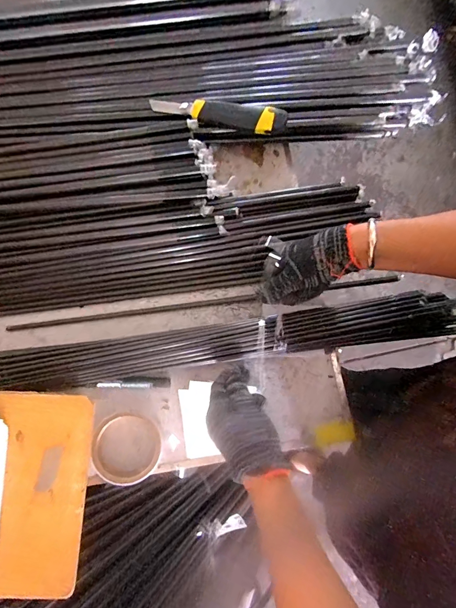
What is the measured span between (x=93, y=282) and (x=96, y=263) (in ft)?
0.091

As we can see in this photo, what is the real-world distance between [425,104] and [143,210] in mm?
472

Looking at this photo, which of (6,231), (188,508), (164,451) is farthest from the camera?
(188,508)

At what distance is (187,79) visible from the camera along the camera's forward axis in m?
0.569

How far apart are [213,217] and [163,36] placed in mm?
337

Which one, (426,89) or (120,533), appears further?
(120,533)

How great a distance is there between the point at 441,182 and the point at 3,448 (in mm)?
1657

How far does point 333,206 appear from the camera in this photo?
0.516 meters

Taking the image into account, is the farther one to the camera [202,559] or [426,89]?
[202,559]

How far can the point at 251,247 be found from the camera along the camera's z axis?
20.06 inches

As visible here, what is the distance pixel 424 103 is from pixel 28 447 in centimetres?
72.6

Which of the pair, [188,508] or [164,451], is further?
[188,508]

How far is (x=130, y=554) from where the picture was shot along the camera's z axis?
2.221 feet

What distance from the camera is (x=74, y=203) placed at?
0.511 metres

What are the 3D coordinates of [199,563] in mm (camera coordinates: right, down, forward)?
(-66, 598, 744)

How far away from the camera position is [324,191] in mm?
515

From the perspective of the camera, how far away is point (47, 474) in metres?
0.343

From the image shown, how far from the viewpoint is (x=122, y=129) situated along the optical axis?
0.535 meters

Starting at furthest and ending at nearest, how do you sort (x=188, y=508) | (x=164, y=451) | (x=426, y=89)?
(x=188, y=508) > (x=426, y=89) > (x=164, y=451)

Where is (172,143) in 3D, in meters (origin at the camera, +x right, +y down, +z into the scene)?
(-0.080, -0.230, 0.517)

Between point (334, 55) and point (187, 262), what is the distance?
0.412 meters

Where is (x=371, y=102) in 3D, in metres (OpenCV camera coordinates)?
(0.222, -0.308, 0.550)

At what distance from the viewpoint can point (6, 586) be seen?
0.313 meters
